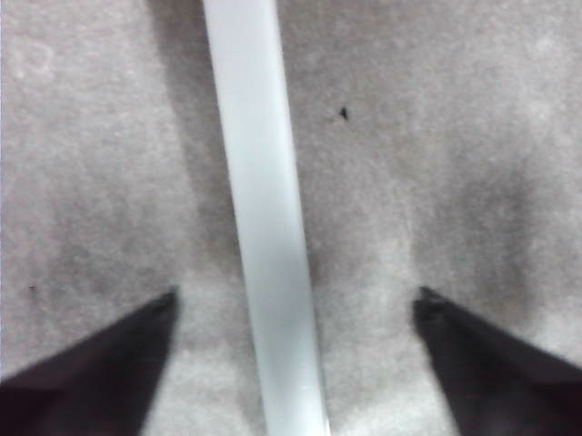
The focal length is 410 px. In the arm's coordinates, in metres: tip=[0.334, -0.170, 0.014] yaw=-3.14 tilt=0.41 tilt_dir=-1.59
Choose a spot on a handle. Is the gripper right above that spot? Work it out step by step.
Handle: pixel (270, 272)
Where the gripper would land: (297, 301)
Offset right in the picture ≈ -0.007 m
Offset up in the picture ≈ 0.010 m
Picture right, in the arm's axes = (cos(yaw), sin(yaw)) = (cos(-3.14), sin(-3.14)) = (-1.000, -0.002)
Picture up, in the arm's axes = (-sin(yaw), cos(yaw)) = (0.002, -1.000)
Move = offset right × picture right + offset up × picture up = -0.007 × (-1.000, -0.002) + 0.010 × (0.002, -1.000) = (0.007, -0.010) m
New position = tip + move = (0.334, -0.170) + (0.007, -0.010) = (0.341, -0.180) m
Distance to move = √(0.007² + (-0.010)²) = 0.012 m
Lined up (within 0.02 m)? 0.012 < 0.02, so yes
